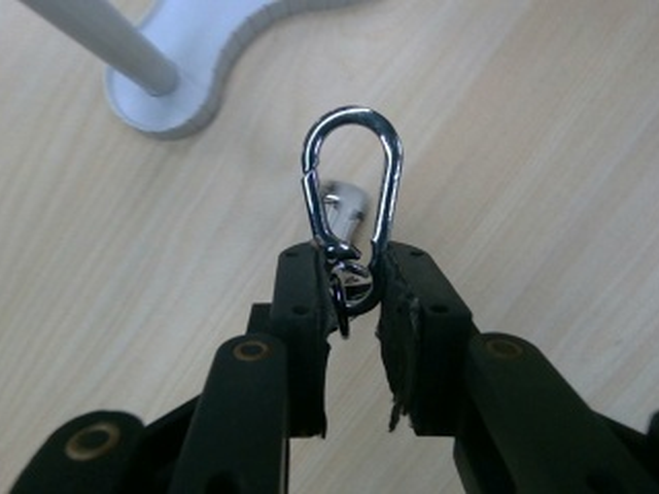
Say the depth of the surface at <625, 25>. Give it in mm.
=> 224
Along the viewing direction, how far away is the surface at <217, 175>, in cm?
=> 24.0
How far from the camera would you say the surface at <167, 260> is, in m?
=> 0.242
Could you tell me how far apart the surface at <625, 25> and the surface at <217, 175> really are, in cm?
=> 21.9
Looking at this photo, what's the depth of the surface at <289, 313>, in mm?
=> 76
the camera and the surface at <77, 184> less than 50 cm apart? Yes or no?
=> yes
